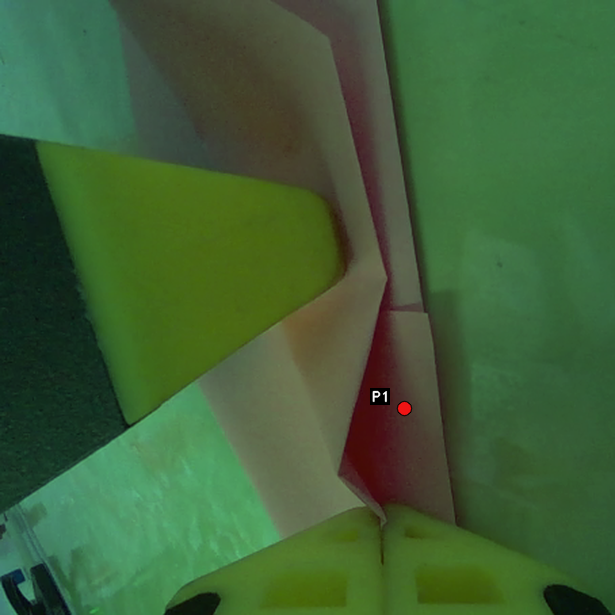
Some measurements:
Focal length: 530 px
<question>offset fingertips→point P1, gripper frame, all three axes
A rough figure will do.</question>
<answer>Right by 0 centimeters / up by 2 centimeters / forward by 0 centimeters.</answer>
